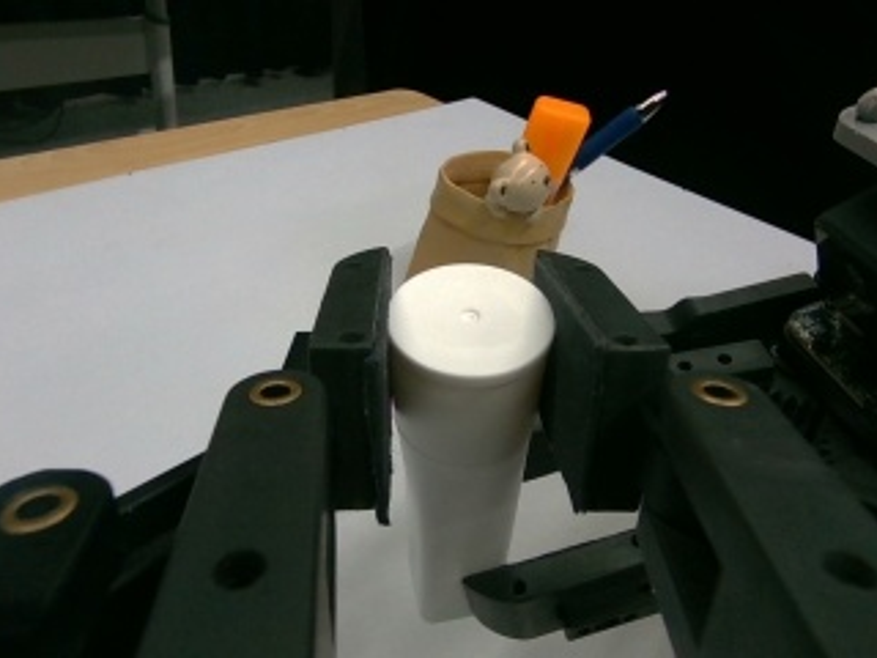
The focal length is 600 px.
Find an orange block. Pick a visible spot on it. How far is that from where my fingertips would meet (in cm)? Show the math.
Where the fingertips would meet: pixel (445, 303), depth ≈ 10.8 cm
Orange block: pixel (554, 130), depth ≈ 27.4 cm
Ahead = object depth - fingertip depth = 27.4 - 10.8 = 16.6 cm
Right of the fingertips ≈ 5.8 cm
Down from the fingertips ≈ -8.7 cm
Straight-line distance = sqrt(ahead^2 + right^2 + down^2) = sqrt(16.6^2 + 5.8^2 + (-8.7)^2) = 19.6 cm
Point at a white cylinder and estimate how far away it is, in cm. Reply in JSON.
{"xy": [472, 324], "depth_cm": 8.3}
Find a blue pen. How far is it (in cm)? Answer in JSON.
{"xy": [634, 116], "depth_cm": 29.8}
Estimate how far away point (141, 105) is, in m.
2.122
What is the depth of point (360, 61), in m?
1.512
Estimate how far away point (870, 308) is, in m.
0.130
